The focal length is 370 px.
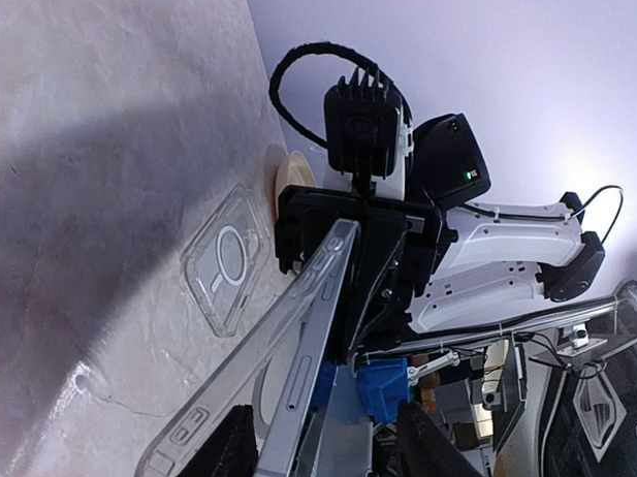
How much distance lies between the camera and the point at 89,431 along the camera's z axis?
0.434 ft

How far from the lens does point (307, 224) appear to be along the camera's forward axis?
211 mm

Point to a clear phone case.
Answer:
(253,373)

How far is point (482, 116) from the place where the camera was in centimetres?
58.3

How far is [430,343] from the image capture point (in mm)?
787

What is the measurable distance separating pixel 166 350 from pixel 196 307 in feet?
0.163

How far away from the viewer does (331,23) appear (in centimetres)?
54.8

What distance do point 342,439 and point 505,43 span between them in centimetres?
75.6

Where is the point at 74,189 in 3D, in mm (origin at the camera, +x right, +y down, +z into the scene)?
(-123, -25, 156)

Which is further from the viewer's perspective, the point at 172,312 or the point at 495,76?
the point at 495,76

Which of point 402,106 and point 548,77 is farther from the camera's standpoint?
point 548,77

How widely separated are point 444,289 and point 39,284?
46.3 centimetres

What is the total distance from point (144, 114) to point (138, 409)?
0.188m

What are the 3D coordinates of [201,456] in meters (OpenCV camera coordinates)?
(-0.025, 0.047, 0.066)

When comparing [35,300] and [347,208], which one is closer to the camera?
[35,300]

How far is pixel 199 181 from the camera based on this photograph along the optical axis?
0.290m

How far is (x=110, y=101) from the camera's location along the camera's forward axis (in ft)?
0.616

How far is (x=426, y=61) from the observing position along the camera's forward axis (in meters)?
0.556
